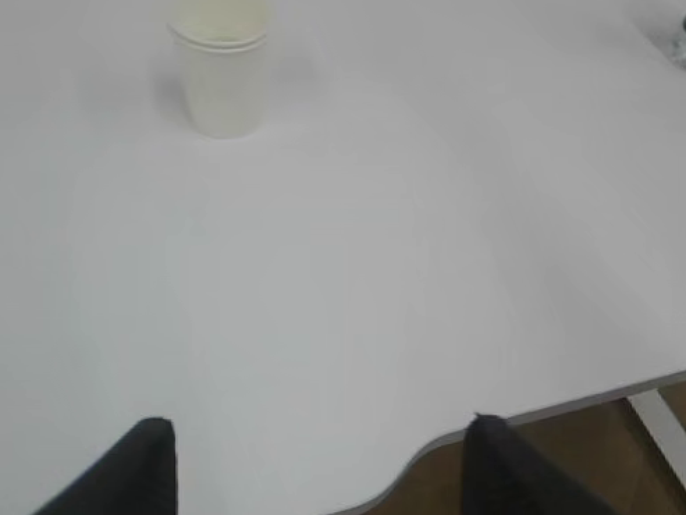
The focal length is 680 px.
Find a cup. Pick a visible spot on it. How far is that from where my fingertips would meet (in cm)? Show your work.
Where the fingertips would meet: at (320, 469), depth ≈ 12.0 cm
Cup: at (221, 59), depth ≈ 45.1 cm
Forward = object depth - fingertip depth = 45.1 - 12.0 = 33.1 cm
Right of the fingertips ≈ -5.9 cm
Down from the fingertips ≈ -18.3 cm
Total distance = √(forward² + right² + down²) = √(33.1² + (-5.9)² + (-18.3)²) = 38.3 cm
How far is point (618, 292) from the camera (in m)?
0.443
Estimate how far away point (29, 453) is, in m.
0.360
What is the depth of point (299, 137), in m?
0.516
